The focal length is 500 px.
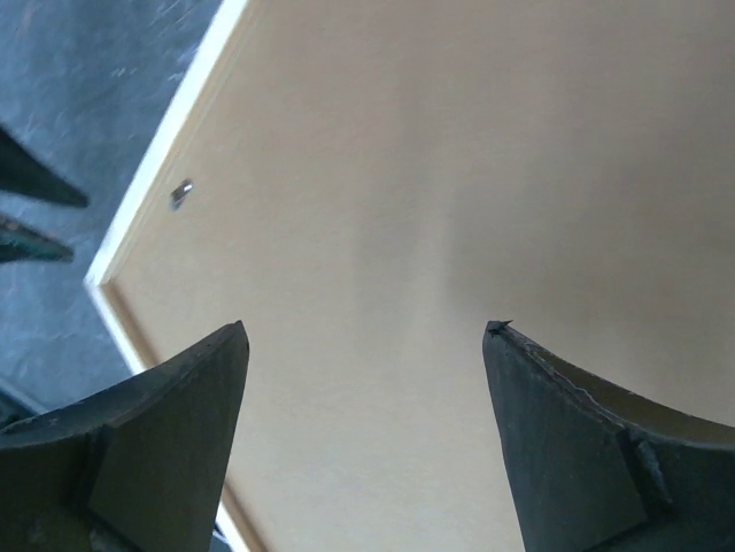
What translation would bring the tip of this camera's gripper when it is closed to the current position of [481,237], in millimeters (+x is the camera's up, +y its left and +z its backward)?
(33, -47, -52)

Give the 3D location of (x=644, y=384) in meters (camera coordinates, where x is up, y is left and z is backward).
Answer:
(-0.038, -0.098, -0.175)

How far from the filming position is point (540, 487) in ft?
0.334

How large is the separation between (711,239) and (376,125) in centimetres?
13.6

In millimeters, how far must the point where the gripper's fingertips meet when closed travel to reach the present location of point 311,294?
104

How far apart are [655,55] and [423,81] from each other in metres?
0.085

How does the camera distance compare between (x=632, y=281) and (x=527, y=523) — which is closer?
(x=527, y=523)

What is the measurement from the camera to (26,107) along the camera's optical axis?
400mm

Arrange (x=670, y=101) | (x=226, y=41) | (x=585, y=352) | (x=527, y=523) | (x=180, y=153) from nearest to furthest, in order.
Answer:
(x=527, y=523)
(x=670, y=101)
(x=585, y=352)
(x=226, y=41)
(x=180, y=153)

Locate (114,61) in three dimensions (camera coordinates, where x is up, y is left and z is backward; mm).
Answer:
(141, 167, -326)

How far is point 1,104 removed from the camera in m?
0.425

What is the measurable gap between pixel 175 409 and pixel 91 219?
33.0 centimetres

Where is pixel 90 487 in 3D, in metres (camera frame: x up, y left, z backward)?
(-0.028, 0.037, -0.066)

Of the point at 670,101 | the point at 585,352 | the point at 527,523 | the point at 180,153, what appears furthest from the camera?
the point at 180,153

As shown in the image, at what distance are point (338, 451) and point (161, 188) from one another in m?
0.183

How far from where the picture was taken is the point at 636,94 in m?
0.164

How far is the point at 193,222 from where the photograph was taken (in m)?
0.289

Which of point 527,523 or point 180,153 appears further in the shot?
point 180,153

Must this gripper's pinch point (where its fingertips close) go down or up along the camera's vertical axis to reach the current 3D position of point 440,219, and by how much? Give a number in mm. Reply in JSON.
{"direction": "up", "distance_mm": 41}

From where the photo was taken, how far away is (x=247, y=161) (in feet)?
0.867

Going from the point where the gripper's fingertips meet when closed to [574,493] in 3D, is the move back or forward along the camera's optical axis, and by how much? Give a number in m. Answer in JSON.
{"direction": "back", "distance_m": 0.065}

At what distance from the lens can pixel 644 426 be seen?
7.3 centimetres

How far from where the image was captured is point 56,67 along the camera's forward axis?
36.7 cm

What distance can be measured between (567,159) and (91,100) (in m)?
0.325

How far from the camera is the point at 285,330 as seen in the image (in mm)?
261

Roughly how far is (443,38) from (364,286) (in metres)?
0.112

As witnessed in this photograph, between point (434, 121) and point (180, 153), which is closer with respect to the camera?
point (434, 121)
